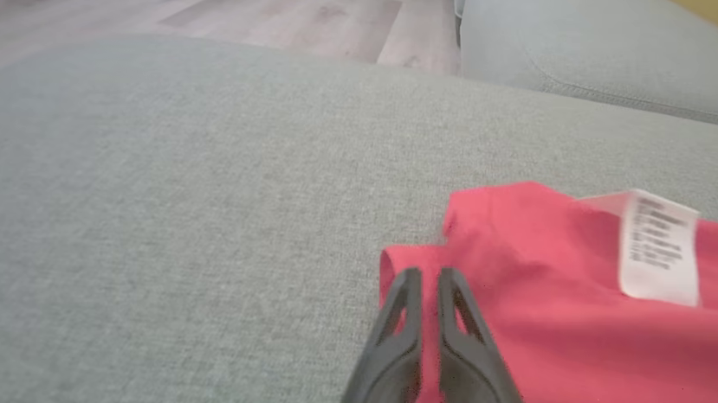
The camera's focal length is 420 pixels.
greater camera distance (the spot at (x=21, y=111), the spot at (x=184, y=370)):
the spot at (x=21, y=111)
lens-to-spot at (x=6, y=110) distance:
26 cm
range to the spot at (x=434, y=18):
197 cm
